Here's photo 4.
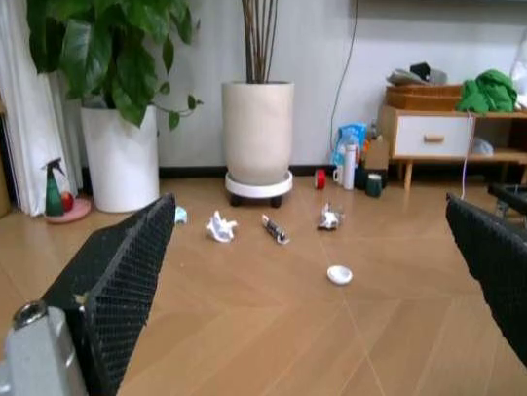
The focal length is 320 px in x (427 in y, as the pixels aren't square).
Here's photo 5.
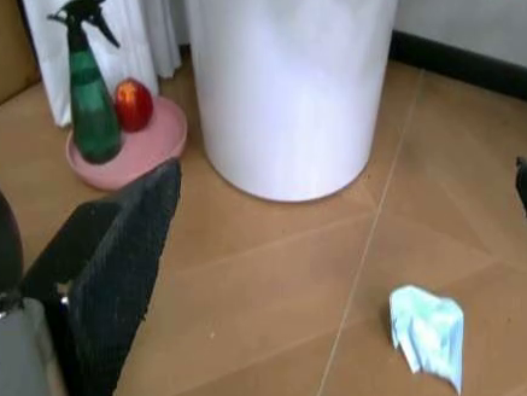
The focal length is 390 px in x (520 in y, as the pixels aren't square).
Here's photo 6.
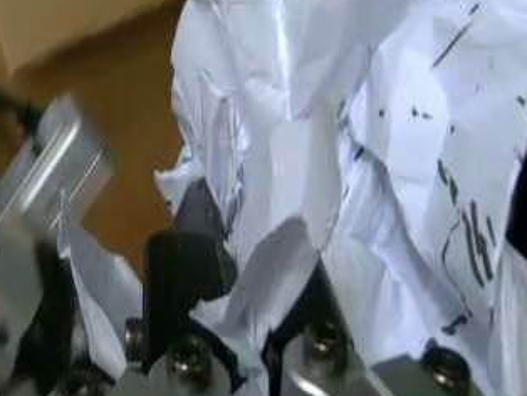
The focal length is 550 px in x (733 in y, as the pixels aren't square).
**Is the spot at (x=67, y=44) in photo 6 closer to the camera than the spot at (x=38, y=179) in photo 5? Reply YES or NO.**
YES

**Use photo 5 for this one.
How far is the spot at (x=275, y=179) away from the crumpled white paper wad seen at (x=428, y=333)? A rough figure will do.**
~0.3m

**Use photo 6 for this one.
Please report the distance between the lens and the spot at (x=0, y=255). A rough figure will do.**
~0.2m

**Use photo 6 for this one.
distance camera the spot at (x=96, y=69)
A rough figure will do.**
~0.7m

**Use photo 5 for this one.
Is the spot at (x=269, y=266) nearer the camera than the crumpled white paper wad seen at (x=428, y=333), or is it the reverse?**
the crumpled white paper wad seen at (x=428, y=333)

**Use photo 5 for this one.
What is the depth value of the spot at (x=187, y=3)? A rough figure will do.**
~0.6m

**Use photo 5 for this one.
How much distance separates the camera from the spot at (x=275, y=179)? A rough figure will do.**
~0.6m

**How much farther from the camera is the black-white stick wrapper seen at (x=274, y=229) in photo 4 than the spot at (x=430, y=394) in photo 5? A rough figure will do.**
1.0m

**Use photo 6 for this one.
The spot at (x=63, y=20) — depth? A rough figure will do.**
~0.6m

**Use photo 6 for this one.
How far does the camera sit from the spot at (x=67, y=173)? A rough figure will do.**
~0.2m

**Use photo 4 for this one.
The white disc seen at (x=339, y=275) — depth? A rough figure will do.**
~1.2m

